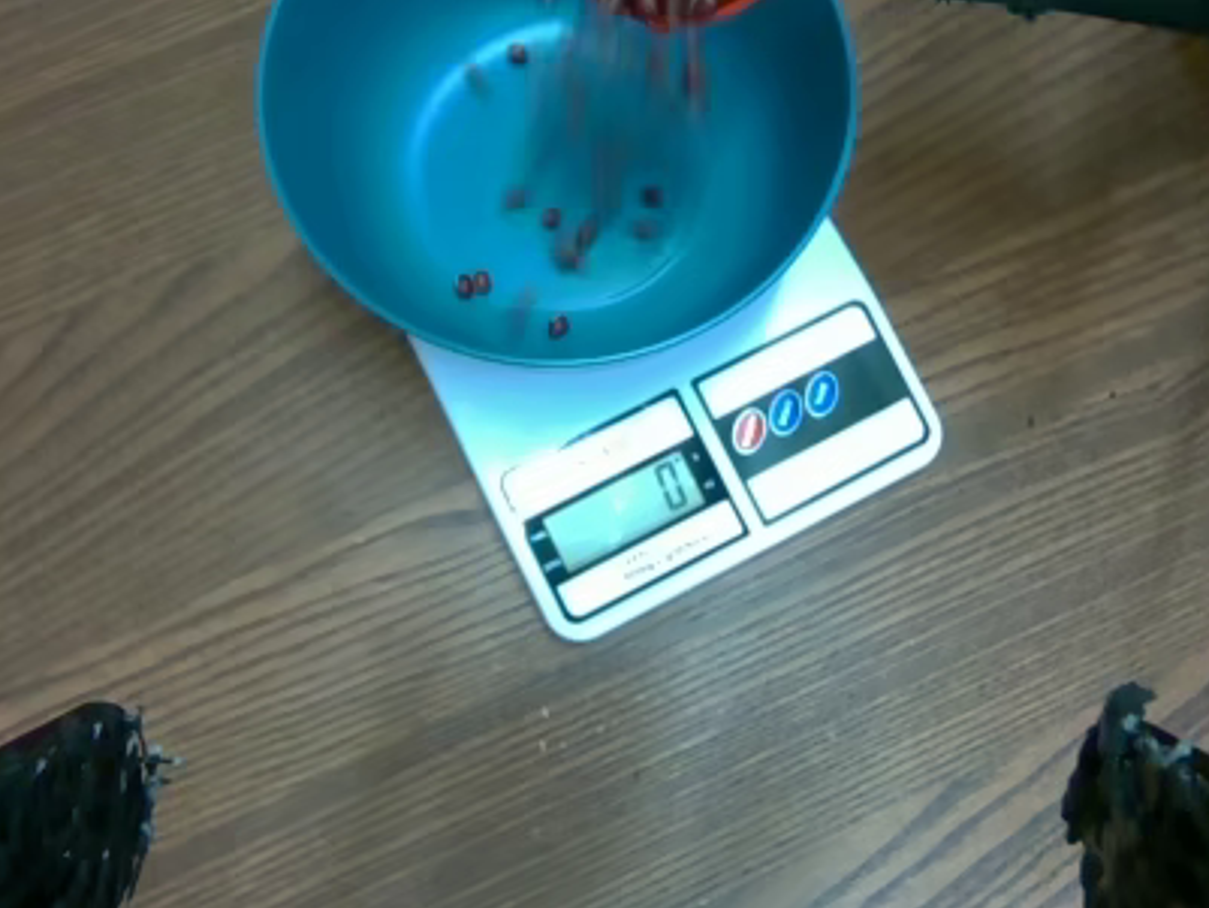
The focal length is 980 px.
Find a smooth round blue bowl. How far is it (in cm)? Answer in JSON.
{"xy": [411, 125], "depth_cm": 33.3}
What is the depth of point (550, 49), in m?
0.345
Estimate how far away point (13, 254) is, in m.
0.365
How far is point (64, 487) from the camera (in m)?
0.346
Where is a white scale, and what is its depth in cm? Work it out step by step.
Location: (664, 460)
Edge pixels: (485, 499), (879, 302)
Apparent span = √((879 - 485)² + (499 - 302)²) = 441 px
Actual span ≈ 15.3 cm
Depth = focal length × actual span / apparent span = 980 × 15.3 / 441 = 34.0 cm
